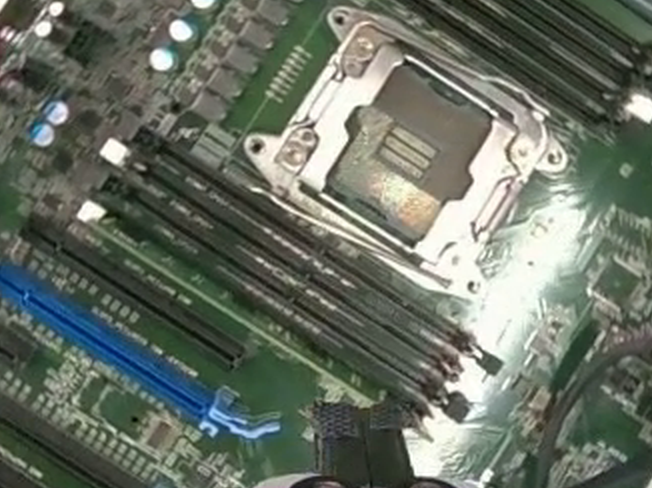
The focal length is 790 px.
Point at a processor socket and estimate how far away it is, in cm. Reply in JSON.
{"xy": [409, 151], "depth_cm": 28.8}
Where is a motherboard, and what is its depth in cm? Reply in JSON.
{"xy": [311, 141], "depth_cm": 28.6}
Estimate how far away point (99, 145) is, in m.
0.285
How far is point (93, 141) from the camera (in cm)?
28.5
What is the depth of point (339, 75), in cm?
28.7
